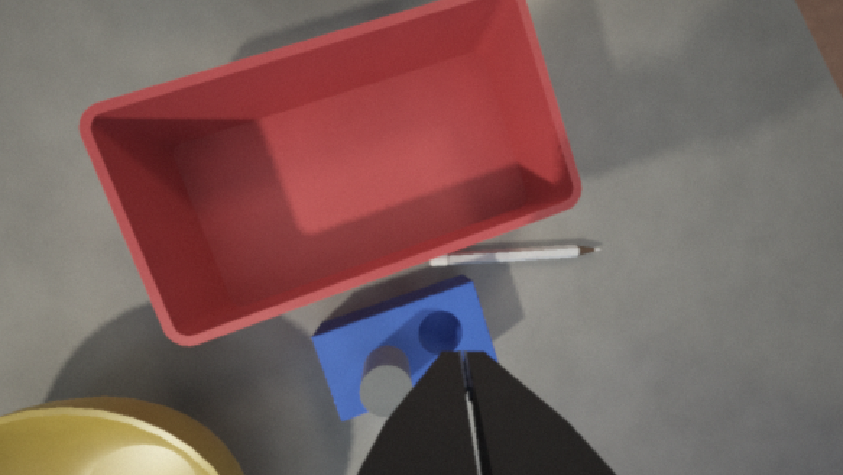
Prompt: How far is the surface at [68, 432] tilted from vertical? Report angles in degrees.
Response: 53

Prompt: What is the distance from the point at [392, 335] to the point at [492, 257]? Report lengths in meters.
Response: 0.07

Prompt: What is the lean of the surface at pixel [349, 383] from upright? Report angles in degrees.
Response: 90

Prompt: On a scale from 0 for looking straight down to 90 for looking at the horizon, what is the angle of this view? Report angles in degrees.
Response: 6

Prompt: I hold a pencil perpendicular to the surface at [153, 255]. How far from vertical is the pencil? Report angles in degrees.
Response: 90

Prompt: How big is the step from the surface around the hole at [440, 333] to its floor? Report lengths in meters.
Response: 0.02

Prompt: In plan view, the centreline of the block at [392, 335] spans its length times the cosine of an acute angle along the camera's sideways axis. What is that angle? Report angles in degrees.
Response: 18

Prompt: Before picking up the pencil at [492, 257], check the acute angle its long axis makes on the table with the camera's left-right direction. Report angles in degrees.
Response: 3

